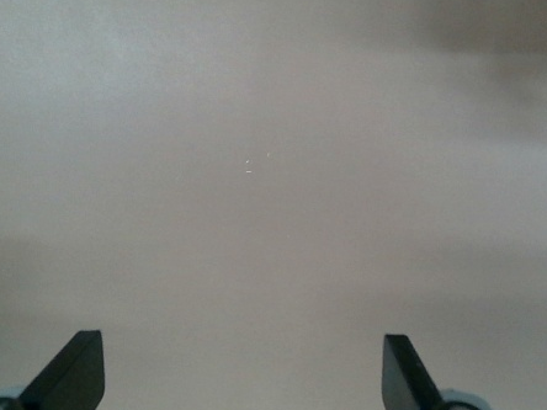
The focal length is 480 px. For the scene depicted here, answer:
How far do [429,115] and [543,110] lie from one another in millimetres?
134

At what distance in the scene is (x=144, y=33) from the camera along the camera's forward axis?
1.823 ft

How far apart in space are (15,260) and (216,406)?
1.050ft

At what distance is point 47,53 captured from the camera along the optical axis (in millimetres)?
566

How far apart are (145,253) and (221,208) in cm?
11.2

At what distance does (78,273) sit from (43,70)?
256mm

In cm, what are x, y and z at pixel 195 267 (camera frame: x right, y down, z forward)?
(-9.8, 7.8, 60.5)

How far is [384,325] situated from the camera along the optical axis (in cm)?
60.5

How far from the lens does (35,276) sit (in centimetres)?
61.7

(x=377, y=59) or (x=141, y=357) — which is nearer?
(x=377, y=59)

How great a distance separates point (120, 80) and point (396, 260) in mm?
401

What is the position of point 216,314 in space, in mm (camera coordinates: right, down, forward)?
(-72, 138, 614)

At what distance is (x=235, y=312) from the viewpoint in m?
0.61

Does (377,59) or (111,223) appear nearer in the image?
(377,59)

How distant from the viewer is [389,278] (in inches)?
23.39

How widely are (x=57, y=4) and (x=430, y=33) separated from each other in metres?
0.44

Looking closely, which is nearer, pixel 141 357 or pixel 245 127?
pixel 245 127

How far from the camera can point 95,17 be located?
1.821ft

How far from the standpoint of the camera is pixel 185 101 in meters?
0.57

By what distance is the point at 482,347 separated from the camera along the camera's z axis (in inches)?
23.77

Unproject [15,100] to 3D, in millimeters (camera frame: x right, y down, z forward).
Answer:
(-317, -129, 578)
